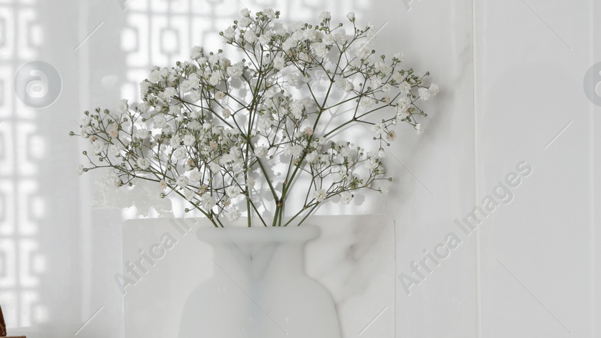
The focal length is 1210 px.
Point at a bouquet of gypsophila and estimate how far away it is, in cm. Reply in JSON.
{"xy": [265, 122], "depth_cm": 84.1}
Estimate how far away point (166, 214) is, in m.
0.874
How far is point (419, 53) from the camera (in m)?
0.872
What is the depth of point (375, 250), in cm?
87.0
